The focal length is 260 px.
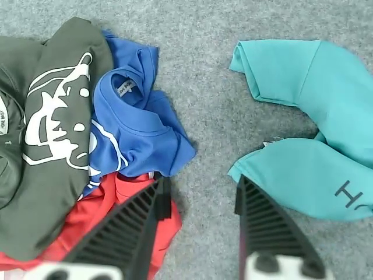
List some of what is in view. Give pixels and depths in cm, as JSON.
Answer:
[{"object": "dark green shirt", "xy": [64, 186], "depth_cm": 24.9}]

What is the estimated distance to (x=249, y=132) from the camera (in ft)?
0.998

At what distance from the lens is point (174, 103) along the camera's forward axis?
32.0cm

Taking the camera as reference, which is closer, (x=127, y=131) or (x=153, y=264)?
(x=127, y=131)

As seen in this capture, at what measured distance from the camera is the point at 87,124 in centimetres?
27.7

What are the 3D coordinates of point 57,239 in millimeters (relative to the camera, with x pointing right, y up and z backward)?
(-122, -94, -253)

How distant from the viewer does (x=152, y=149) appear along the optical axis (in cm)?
25.8

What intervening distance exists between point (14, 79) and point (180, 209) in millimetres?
244

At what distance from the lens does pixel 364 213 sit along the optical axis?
239 mm

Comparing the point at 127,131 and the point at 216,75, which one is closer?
the point at 127,131

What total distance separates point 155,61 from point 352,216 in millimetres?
266

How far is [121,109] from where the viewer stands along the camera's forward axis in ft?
0.829

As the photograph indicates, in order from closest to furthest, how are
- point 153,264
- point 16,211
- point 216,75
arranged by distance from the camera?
point 16,211 → point 153,264 → point 216,75

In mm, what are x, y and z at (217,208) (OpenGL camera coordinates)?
(36, -76, -295)

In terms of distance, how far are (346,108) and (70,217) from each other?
289mm

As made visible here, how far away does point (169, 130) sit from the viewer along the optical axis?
0.288 meters

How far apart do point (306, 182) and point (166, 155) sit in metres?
0.142

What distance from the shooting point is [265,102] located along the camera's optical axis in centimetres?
30.9
